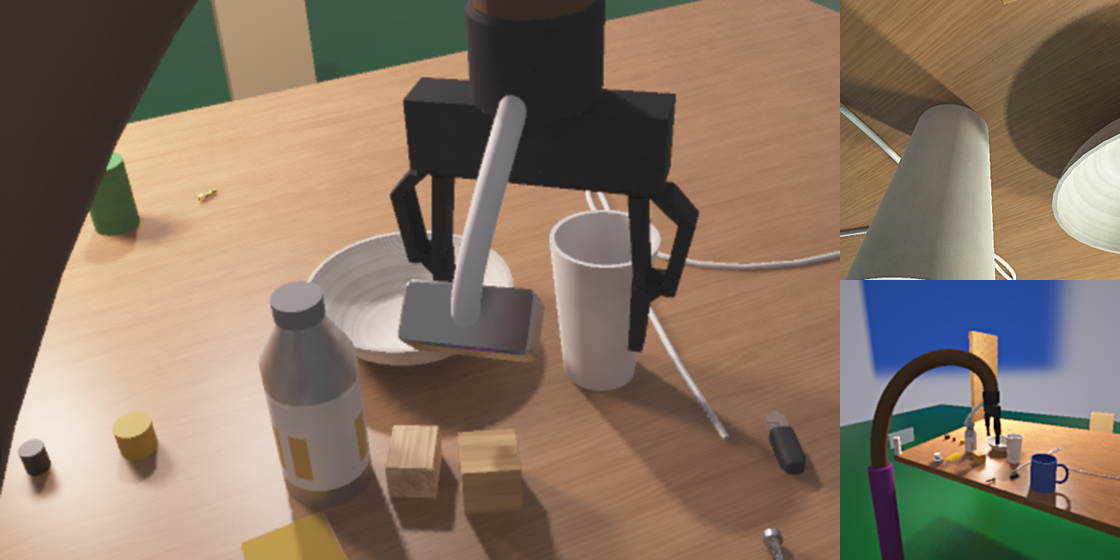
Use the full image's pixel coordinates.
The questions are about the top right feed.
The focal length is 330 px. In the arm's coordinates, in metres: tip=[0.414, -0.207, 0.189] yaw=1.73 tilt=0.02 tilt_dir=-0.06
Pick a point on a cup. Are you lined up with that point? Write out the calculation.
Cup: at (933, 215)
Going straight down, the gripper lands at: (984, 21)
Offset right in the picture ≈ -0.018 m
Offset up in the picture ≈ -0.053 m
Picture right, in the arm's axes = (cos(yaw), sin(yaw)) = (cos(1.73), sin(1.73)) = (-0.159, 0.987)
Picture up, in the arm's axes = (-sin(yaw), cos(yaw)) = (-0.987, -0.159)
Move = offset right · picture right + offset up · picture up = -0.018 · (-0.159, 0.987) + (-0.053) · (-0.987, -0.159) = (0.055, -0.009) m
Target = tip + move = (0.414, -0.207) + (0.055, -0.009) = (0.469, -0.216) m
Distance to move = √(0.055² + (-0.009)²) = 0.056 m
Lined up (within 0.02 m)? 0.056 ≥ 0.02, so no
